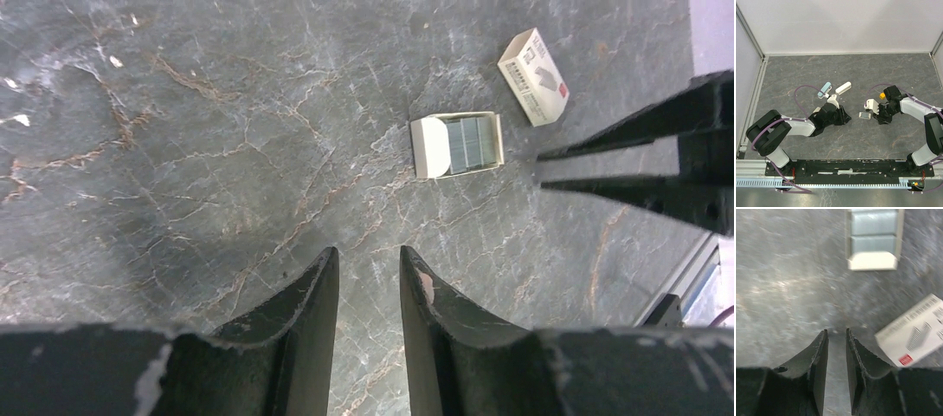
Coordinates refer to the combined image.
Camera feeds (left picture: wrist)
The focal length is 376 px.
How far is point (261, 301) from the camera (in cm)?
15.2
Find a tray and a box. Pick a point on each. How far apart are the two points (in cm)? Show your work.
Tray: at (457, 144), depth ≈ 19.7 cm
Box: at (533, 76), depth ≈ 23.3 cm
Difference in the image plane ≈ 7.5 cm
Depth difference = 23.3 − 19.7 = 3.6 cm
Distance = √(difference in the image plane² + depth difference²) = √(7.5² + 3.6²) = 8.3 cm
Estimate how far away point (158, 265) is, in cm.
13.0
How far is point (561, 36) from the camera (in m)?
0.28
